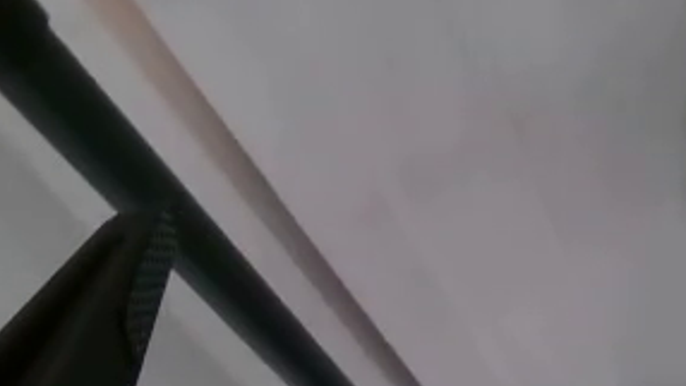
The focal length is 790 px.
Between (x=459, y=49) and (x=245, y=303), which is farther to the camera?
(x=459, y=49)

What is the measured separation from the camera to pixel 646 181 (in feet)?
2.219

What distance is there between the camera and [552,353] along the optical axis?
83.8 cm

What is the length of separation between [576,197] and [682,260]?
0.157m

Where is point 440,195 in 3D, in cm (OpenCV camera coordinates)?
(8.7, 0.4, 67.8)

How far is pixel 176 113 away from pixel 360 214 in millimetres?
178

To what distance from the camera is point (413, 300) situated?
77.1 cm

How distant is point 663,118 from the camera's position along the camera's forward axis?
631 millimetres

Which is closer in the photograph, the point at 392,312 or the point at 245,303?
the point at 245,303

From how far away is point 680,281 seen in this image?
2.529 ft

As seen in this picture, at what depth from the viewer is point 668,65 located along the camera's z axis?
0.598 m

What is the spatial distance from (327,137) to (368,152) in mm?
36

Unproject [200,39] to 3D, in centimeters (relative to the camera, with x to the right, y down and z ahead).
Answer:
(-9.9, -10.7, 57.2)

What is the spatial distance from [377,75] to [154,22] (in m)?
0.163

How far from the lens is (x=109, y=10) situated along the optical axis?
1.859 feet

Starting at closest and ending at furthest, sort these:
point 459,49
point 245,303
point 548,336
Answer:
point 245,303, point 459,49, point 548,336

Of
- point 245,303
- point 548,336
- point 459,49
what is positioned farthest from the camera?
point 548,336

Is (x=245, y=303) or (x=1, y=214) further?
(x=1, y=214)

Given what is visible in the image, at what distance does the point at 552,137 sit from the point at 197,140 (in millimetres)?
289

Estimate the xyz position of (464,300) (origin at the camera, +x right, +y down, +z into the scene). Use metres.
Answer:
(0.124, 0.110, 0.774)

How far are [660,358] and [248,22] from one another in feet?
1.973

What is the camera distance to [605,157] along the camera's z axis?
655mm

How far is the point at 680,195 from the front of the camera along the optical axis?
691 mm
